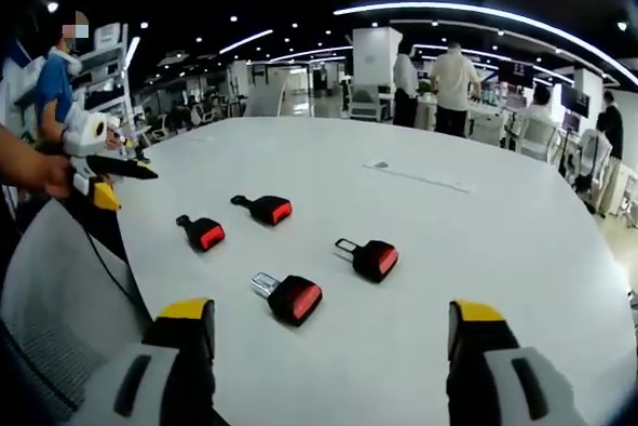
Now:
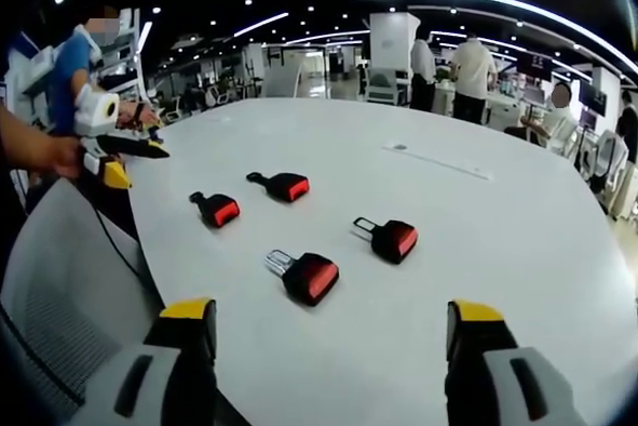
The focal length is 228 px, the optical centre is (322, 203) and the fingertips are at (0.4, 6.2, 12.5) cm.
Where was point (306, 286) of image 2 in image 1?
[290, 307]
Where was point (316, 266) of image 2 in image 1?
[300, 288]
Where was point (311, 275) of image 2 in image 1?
[295, 296]
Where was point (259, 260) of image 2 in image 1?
[245, 282]
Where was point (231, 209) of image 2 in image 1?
[217, 232]
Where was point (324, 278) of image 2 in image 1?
[307, 299]
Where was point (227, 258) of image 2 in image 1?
[214, 281]
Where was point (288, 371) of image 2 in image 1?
[277, 388]
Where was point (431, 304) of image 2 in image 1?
[414, 319]
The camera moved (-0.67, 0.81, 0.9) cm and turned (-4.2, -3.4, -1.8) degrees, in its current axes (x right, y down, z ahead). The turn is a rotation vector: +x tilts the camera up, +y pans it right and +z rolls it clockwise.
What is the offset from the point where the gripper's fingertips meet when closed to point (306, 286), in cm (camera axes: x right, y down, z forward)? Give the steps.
Same point in image 1: (290, 307)
Lens distortion: small
Corrected for the turn = (290, 307) rotated by (4.2, 3.4, 1.8) degrees = (302, 286)
Disparity in x = 302 - 306 = -4 px, too small to triangulate
Depth: about 21.6 cm
Right of the camera: about -1.7 cm
Down from the camera: about 8.3 cm
From the fingertips = (right, down, depth) - fingertips = (-1.7, 8.3, 21.6) - (0.4, 6.2, 12.5) = (-2.1, 2.1, 9.1) cm
Between the fingers? no
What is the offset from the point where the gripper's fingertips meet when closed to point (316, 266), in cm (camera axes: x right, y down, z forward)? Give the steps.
Same point in image 1: (300, 288)
Lens distortion: small
Corrected for the turn = (300, 288) rotated by (4.2, 3.4, 1.8) degrees = (312, 269)
Disparity in x = 312 - 316 = -4 px, too small to triangulate
Depth: about 23.1 cm
Right of the camera: about -0.6 cm
Down from the camera: about 6.6 cm
From the fingertips = (right, down, depth) - fingertips = (-0.6, 6.6, 23.1) - (0.4, 6.2, 12.5) = (-1.0, 0.4, 10.6) cm
Between the fingers? no
